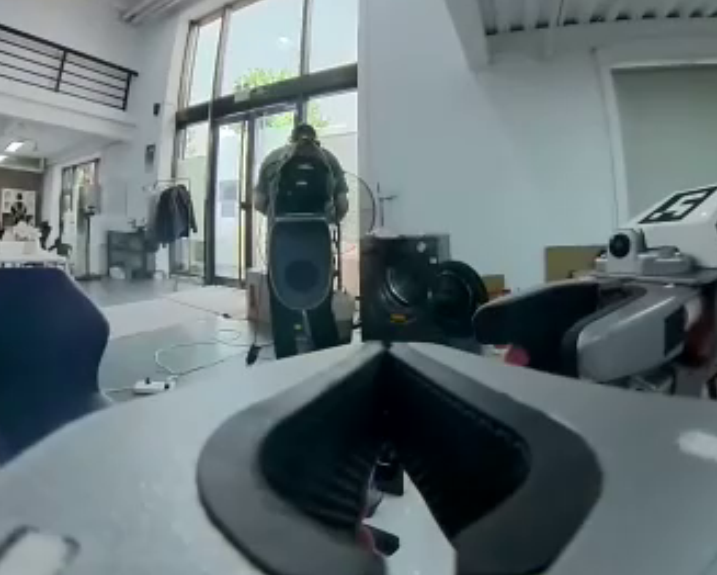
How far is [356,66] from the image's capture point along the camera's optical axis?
3.12 metres

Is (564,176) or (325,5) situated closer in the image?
(564,176)

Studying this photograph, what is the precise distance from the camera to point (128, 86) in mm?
4651

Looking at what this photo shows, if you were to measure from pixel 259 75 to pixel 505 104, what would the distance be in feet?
10.96

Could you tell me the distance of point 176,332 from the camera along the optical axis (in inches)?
110.23

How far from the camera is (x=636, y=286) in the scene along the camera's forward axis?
6.79 inches

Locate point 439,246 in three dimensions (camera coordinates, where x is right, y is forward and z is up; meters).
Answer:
(0.564, 2.259, 0.267)

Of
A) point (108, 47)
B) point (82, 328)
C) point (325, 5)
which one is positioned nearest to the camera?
point (82, 328)

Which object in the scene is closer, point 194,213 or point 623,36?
point 623,36

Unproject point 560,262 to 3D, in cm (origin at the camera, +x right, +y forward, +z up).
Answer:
(164.6, 247.4, 12.6)

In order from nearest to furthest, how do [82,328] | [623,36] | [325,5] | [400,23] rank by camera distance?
1. [82,328]
2. [623,36]
3. [400,23]
4. [325,5]

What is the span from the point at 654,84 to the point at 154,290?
612.5cm

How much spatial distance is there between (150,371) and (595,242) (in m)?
3.41

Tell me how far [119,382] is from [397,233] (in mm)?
2485

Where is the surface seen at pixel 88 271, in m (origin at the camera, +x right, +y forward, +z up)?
(-4.396, 4.719, -0.019)

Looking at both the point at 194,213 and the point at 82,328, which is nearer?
the point at 82,328

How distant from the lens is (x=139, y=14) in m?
4.01

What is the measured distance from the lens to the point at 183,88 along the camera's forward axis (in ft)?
14.56

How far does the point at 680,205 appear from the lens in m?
0.18

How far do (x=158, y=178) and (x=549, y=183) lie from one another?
5.29m

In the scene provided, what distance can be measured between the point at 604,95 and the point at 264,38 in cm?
436.0

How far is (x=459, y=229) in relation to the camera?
9.374ft

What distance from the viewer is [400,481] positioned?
61.5 cm
